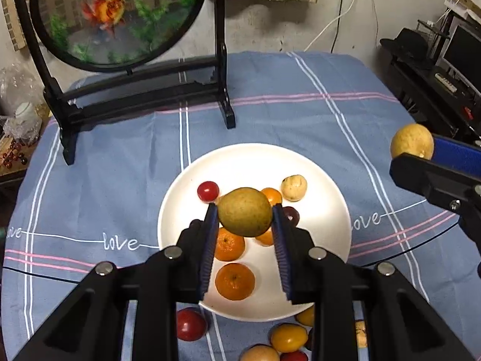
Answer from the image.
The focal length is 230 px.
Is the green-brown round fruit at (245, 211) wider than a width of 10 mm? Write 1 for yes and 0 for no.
1
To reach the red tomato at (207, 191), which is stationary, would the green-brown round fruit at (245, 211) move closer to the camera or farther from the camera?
Farther.
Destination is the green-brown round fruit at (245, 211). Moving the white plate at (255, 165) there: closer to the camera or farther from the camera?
Closer.
